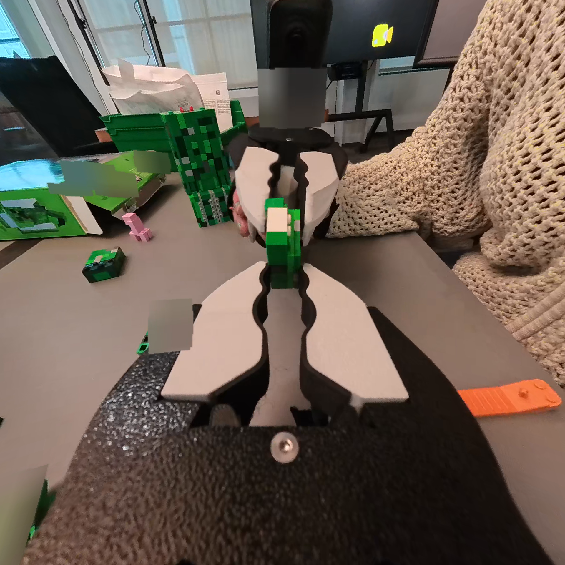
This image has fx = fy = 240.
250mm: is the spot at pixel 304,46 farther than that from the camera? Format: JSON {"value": false}
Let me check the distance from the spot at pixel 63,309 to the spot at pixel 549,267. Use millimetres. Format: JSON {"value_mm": 433}
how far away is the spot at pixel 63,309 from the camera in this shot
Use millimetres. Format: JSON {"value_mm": 252}
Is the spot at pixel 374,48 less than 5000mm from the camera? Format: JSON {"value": true}
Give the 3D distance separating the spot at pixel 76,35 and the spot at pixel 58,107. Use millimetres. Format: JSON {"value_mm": 3313}
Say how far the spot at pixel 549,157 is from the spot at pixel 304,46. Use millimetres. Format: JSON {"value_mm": 184}
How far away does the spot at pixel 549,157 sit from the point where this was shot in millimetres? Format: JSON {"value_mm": 156}
